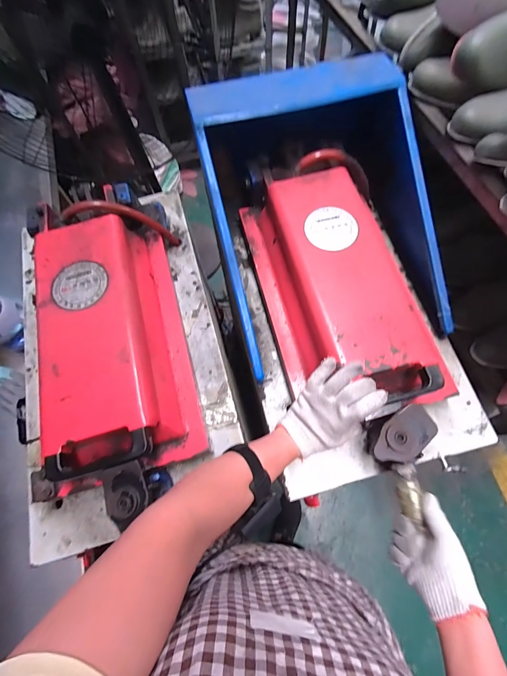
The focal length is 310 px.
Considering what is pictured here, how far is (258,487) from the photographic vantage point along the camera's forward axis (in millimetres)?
390

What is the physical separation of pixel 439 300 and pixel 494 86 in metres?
0.354

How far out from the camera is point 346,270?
0.541 metres

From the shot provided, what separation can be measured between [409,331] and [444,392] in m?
0.150

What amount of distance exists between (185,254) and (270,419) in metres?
0.419

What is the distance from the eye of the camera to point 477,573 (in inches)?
46.84

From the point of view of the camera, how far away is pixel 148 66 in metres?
1.431

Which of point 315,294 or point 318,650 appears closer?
point 318,650

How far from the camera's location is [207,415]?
1.915 feet

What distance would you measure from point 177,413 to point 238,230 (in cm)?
44.3

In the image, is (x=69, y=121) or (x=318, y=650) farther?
(x=69, y=121)

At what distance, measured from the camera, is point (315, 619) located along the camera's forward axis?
0.280 meters

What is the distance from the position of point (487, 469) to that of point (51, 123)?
2242 mm

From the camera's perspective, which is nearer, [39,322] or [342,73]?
[39,322]

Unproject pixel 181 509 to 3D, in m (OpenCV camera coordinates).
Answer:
(-0.072, 0.172, 0.306)

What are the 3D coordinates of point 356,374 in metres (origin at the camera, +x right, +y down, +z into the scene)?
(0.151, 0.054, 0.451)

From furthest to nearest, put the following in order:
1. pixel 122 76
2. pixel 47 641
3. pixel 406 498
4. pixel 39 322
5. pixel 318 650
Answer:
pixel 122 76
pixel 39 322
pixel 406 498
pixel 318 650
pixel 47 641

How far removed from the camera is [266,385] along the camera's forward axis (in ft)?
1.959

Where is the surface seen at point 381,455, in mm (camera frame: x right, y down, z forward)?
(205, 188, 484)

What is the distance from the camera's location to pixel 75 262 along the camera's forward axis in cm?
56.3

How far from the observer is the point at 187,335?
0.644 metres

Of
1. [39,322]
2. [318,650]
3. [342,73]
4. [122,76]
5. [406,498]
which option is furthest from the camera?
[122,76]

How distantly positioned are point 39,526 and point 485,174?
3.139 ft
